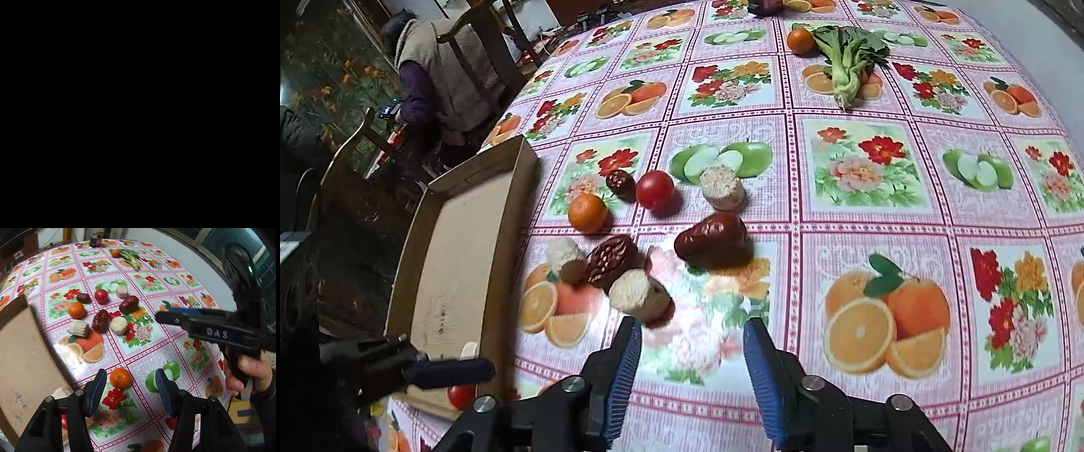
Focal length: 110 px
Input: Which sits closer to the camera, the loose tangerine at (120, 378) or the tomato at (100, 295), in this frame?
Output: the loose tangerine
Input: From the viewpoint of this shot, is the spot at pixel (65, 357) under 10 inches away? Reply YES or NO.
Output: YES
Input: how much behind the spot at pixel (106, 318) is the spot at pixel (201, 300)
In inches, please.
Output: 7.0 inches
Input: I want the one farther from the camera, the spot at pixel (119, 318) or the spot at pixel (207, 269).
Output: the spot at pixel (207, 269)
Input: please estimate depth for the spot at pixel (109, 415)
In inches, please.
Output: 5.8 inches
